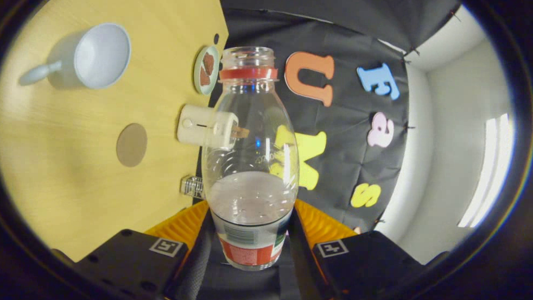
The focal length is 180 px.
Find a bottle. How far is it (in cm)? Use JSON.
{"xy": [249, 164], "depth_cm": 8.9}
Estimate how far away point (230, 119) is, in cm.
9.0
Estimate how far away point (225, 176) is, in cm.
9.2
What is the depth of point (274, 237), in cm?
10.2
